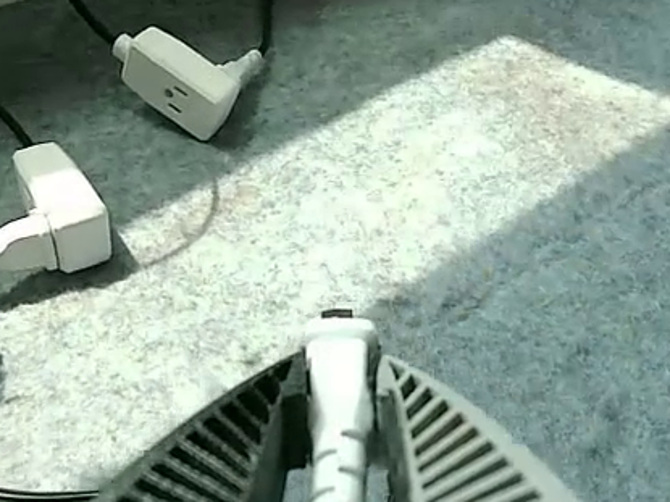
- Estimate the camera's range to the free outlet near (175, 79).
1) 23.2 cm
2) 33.1 cm
3) 67.6 cm
4) 47.3 cm
- 2) 33.1 cm
- What's the as-the-crow-flies distance from pixel (325, 292) to the free outlet near (175, 79)?
1) 17.4 cm
2) 12.1 cm
- 2) 12.1 cm
- How far from the camera would you say pixel (12, 415) is?
1) 26.0 cm
2) 13.3 cm
3) 50.6 cm
- 1) 26.0 cm
- Is pixel (325, 292) nearer the camera than pixel (41, 480) is?
1) Yes
2) No
- 2) No
- i need the depth for pixel (58, 407)
1) 26.2 cm
2) 59.8 cm
3) 39.6 cm
4) 90.2 cm
- 1) 26.2 cm
- So how far is pixel (41, 480) from pixel (527, 430)?
1) 16.8 cm
2) 48.0 cm
3) 28.4 cm
- 1) 16.8 cm
